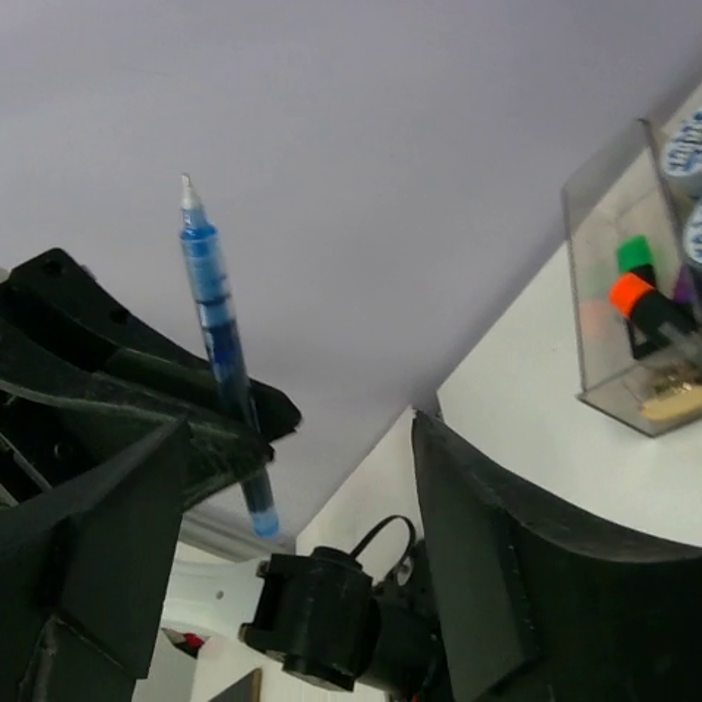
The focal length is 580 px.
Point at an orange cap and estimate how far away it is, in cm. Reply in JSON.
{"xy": [629, 288], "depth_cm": 39.9}
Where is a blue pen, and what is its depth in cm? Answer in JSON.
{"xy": [206, 269], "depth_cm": 14.2}
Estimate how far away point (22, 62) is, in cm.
49.0
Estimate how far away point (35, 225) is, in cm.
56.7
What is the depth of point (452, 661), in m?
0.111
